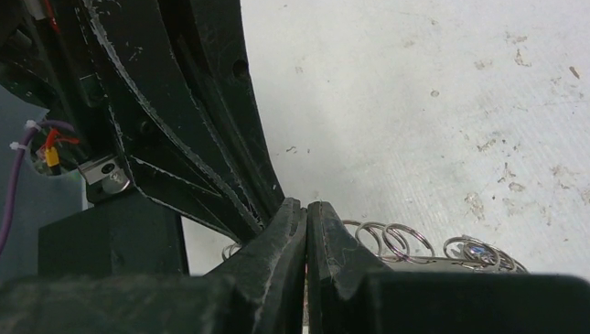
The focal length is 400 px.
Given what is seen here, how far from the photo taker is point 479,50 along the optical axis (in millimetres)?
334

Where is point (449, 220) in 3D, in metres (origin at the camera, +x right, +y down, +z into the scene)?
(0.113, 0.039, 0.286)

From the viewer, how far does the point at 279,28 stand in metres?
0.40

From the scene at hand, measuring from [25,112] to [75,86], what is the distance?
369mm

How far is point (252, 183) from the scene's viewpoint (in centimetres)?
15.7

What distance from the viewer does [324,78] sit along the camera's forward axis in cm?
36.5

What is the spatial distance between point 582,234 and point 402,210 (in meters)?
0.12

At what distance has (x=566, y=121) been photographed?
0.954 feet

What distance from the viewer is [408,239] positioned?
289 mm

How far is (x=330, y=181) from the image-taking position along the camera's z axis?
323 mm

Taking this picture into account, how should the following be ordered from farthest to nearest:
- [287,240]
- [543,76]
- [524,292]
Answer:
1. [543,76]
2. [287,240]
3. [524,292]

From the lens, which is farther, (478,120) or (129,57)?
(478,120)

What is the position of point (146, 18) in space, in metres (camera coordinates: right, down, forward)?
(-0.047, -0.047, 0.127)

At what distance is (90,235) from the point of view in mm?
361

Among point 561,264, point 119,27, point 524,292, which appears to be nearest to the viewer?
point 524,292

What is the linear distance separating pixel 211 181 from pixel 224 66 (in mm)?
46

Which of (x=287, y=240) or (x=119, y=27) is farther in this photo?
(x=119, y=27)

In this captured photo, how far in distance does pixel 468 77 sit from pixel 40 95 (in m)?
0.34

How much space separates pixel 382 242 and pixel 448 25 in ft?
0.69

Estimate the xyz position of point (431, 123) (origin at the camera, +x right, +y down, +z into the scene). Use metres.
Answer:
(0.112, -0.036, 0.320)

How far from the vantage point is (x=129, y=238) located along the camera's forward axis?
35.0 cm

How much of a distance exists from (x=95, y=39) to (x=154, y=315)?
12.4cm

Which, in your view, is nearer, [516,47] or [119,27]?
[119,27]
